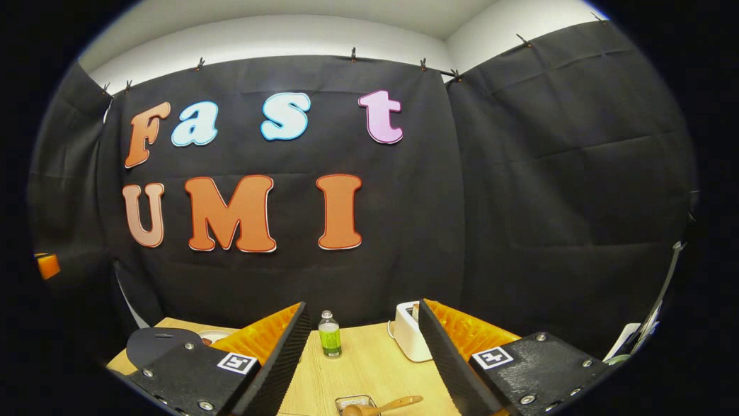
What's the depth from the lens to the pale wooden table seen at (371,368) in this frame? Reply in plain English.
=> About 510 millimetres.
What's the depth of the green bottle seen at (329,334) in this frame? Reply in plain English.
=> About 555 millimetres.
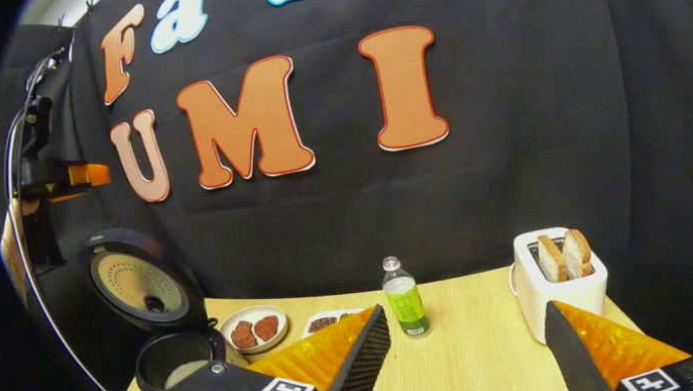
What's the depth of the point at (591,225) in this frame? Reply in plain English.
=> About 680 millimetres.
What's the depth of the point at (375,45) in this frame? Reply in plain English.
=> About 655 millimetres.
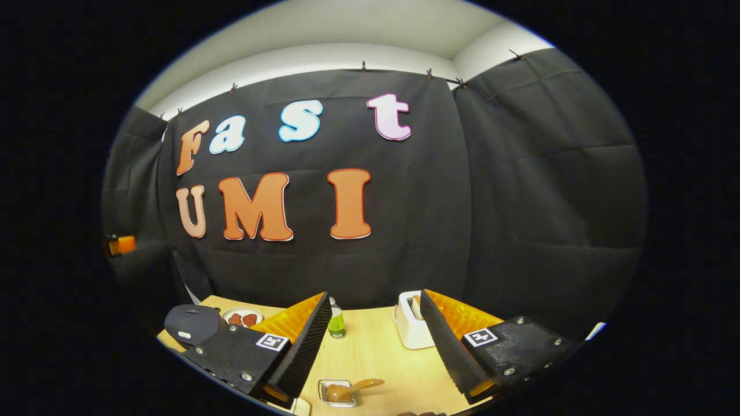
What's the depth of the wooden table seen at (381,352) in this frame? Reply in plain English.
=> About 425 millimetres.
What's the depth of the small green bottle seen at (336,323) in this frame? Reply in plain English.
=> About 493 millimetres.
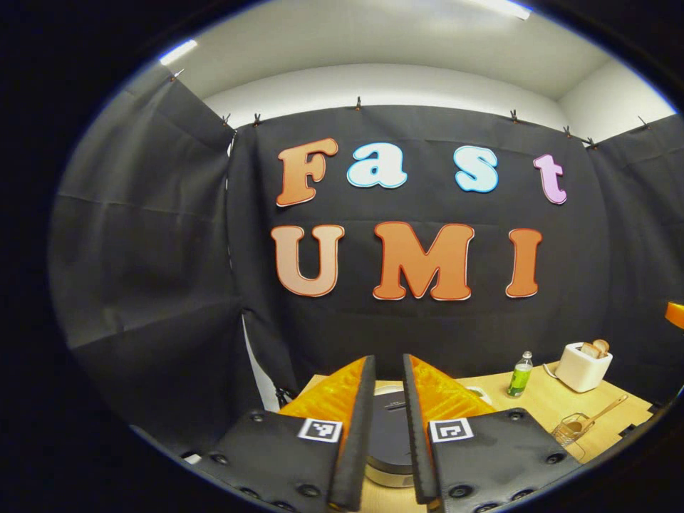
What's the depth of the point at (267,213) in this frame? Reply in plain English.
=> About 959 millimetres.
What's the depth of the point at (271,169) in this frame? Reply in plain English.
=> About 946 millimetres.
